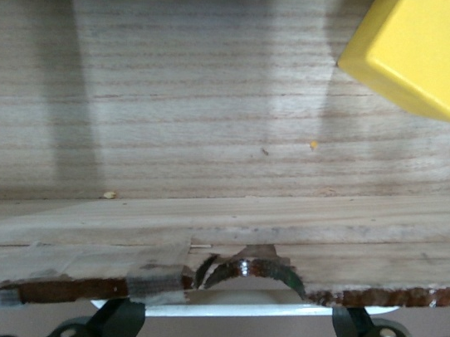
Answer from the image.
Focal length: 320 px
Query: Left/right offset of the yellow block with respect to the end effector? A rough figure will do. Answer in a sentence.
Result: For the fingers to line up with the yellow block, the hand should shift 3 in to the right.
Query: the depth at the yellow block? A rough figure will do. Answer in a sentence.
Result: The picture puts the yellow block at a depth of 5 in.
Query: My camera shows the yellow block; should I move up or down in this frame to point straight at it? Answer in a sentence.
Result: To point right at the yellow block, the image-frame shift for the gripper is up.
